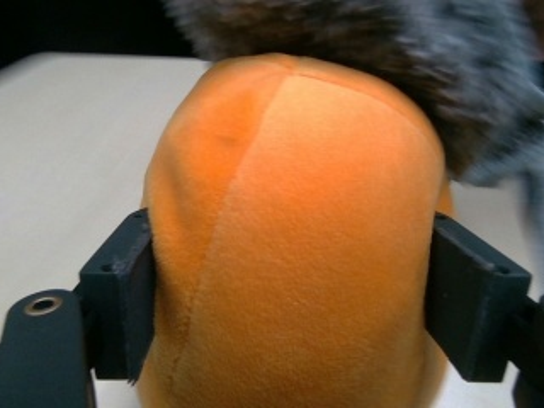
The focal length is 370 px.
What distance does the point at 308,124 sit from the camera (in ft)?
0.241

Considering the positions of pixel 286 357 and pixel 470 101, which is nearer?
pixel 286 357

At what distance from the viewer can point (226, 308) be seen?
68 mm

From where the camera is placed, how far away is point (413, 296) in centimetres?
7.8

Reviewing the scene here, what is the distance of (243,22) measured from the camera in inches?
3.45

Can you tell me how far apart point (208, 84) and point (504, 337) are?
0.080m

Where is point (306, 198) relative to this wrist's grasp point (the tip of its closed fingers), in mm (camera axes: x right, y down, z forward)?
(3, -9, -45)

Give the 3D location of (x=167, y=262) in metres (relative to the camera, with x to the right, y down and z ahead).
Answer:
(-0.021, 0.012, 0.074)

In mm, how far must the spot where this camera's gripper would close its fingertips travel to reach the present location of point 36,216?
234

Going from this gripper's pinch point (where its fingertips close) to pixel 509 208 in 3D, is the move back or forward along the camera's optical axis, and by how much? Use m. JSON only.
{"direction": "forward", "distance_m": 0.137}

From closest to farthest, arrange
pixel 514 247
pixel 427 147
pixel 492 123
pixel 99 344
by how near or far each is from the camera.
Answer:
pixel 99 344, pixel 427 147, pixel 492 123, pixel 514 247

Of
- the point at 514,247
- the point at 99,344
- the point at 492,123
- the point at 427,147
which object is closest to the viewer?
the point at 99,344

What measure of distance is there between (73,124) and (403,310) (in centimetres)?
38.5

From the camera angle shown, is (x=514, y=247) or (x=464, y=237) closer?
(x=464, y=237)

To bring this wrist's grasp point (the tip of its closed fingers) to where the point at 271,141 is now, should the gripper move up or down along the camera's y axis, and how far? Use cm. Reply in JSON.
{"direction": "up", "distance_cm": 2.0}

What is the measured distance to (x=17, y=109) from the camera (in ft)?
1.320

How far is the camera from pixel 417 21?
81mm

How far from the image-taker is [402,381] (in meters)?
0.079

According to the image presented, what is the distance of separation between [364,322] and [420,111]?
5.3 cm

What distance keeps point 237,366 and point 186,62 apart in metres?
0.473

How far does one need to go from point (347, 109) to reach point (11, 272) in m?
0.244

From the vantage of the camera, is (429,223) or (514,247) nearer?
(429,223)

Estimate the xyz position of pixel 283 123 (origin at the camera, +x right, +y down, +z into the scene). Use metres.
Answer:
(0.002, -0.016, 0.073)

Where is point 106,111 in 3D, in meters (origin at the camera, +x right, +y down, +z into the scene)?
(-0.178, -0.100, 0.386)

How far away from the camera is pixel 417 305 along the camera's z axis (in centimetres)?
8.0

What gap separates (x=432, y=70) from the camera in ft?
0.281
